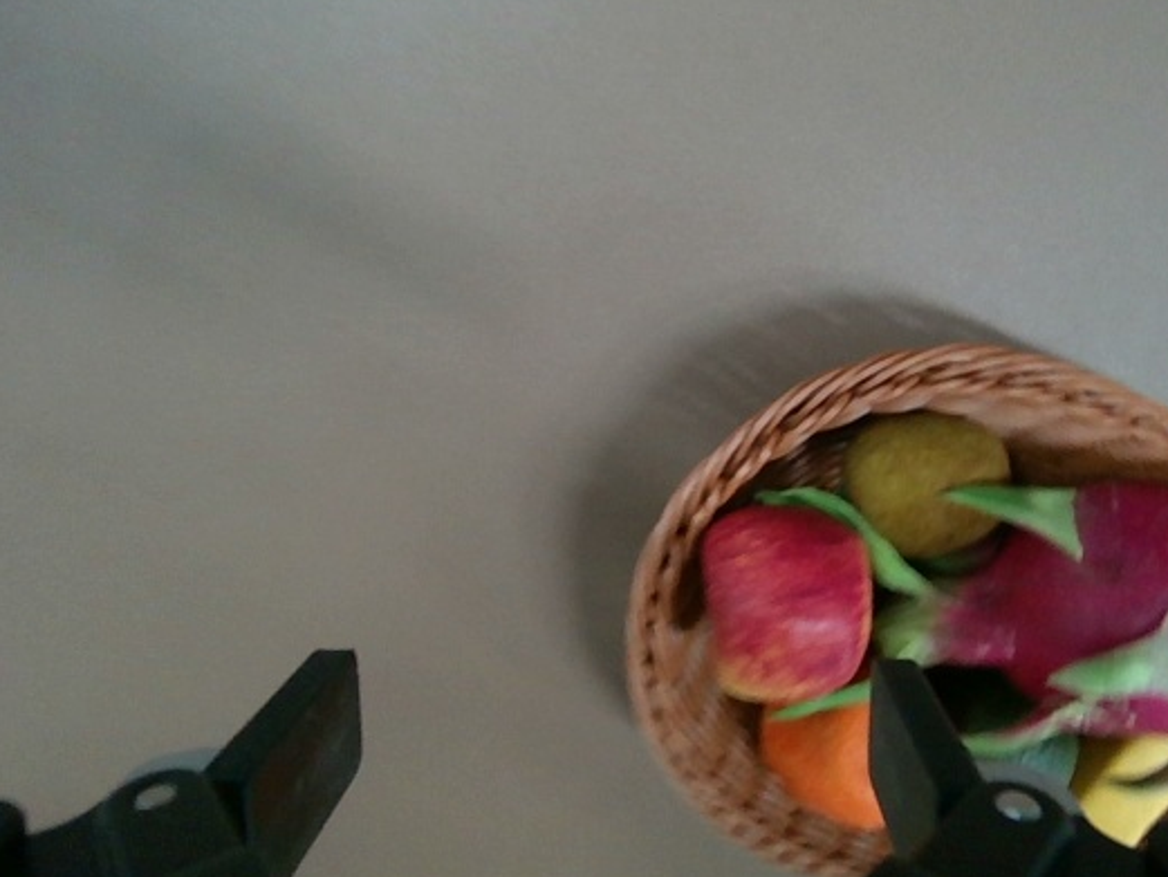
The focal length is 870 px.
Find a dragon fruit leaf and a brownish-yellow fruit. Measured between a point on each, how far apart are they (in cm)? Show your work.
Dragon fruit leaf: pixel (1045, 510), depth ~ 32.3 cm
Brownish-yellow fruit: pixel (911, 458), depth ~ 33.4 cm
Gap across the image ~ 5.1 cm
Depth gap = 33.4 - 32.3 = 1.1 cm
Distance = sqrt(gap across the image**2 + depth gap**2) = sqrt(5.1**2 + 1.1**2) = 5.2 cm
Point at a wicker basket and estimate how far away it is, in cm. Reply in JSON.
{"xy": [1070, 425], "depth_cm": 34.1}
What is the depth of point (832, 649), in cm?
30.2
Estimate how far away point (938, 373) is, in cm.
31.9
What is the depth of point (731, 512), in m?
0.34
